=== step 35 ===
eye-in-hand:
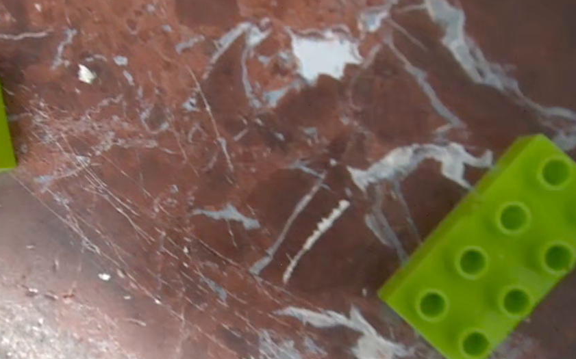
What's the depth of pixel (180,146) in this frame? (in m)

0.152 m

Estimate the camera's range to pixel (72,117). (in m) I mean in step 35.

0.146 m

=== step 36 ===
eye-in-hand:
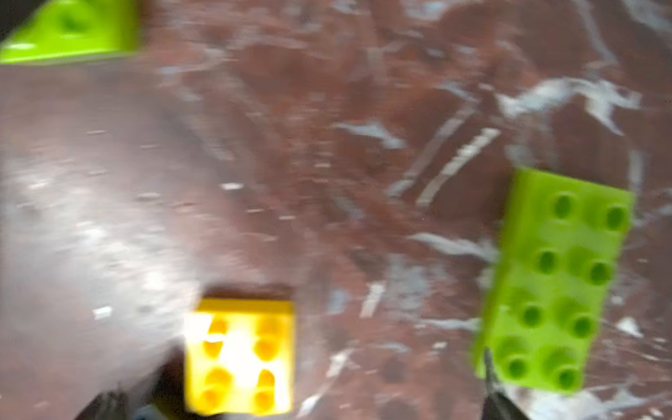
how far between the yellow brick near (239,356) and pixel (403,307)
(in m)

0.056 m

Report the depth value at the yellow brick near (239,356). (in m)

0.146 m

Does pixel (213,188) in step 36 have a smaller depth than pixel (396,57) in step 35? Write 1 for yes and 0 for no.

1

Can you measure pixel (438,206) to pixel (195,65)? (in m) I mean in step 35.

0.089 m

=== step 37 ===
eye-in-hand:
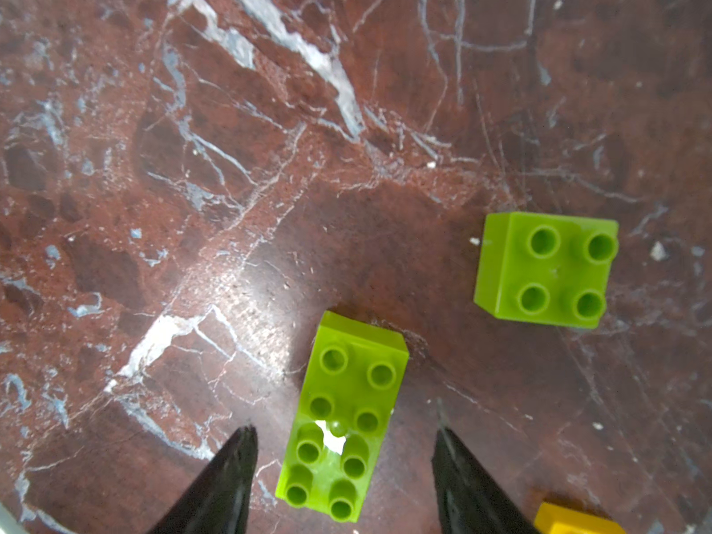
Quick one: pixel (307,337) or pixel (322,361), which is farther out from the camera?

pixel (307,337)

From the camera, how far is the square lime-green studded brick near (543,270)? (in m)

0.096 m

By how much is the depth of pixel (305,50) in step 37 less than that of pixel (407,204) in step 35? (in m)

0.060 m

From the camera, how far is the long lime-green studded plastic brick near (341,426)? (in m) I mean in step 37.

0.104 m

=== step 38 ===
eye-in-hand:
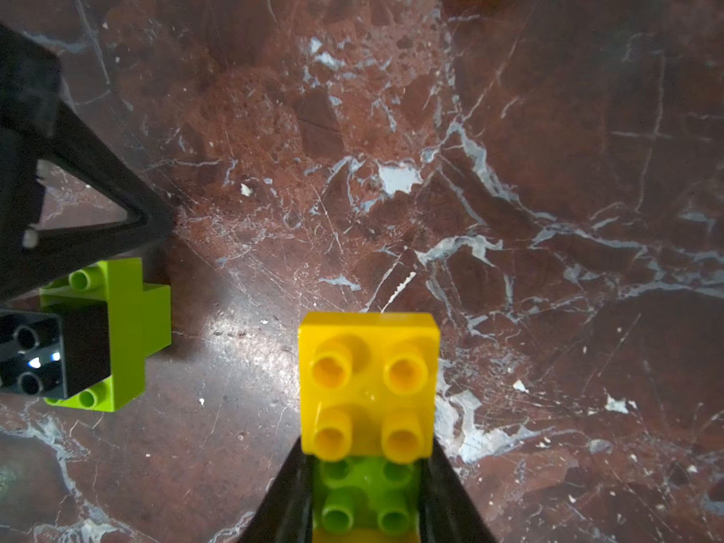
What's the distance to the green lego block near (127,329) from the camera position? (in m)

0.143 m

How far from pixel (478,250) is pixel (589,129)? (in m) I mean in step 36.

0.049 m

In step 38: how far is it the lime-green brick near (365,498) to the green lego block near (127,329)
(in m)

0.131 m

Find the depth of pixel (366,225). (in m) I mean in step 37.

0.114 m

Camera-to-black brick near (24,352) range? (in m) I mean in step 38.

0.119 m

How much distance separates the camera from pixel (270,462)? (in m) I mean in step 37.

0.128 m

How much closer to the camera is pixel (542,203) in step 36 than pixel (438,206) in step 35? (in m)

0.027 m

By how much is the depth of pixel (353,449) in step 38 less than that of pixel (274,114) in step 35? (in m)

0.082 m

